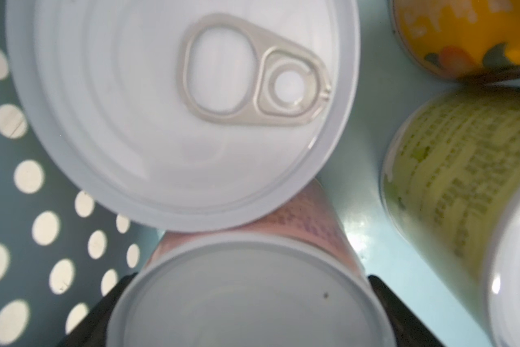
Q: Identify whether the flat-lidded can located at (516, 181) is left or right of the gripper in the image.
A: Right.
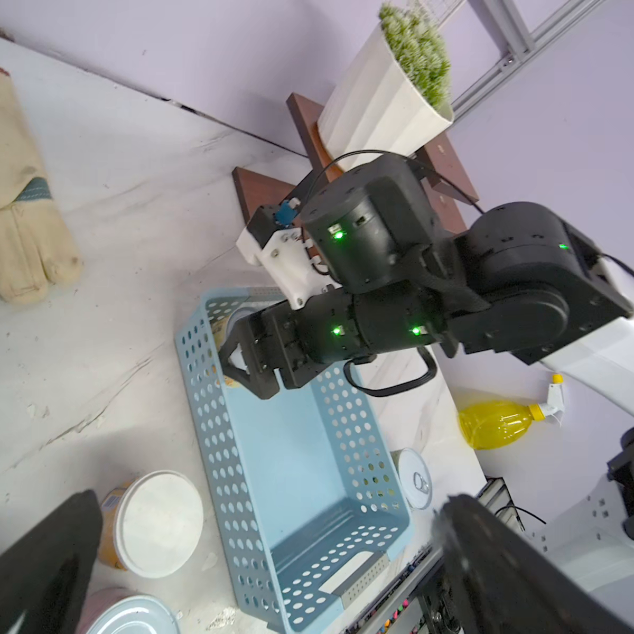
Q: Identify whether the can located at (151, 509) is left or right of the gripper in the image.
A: Left.
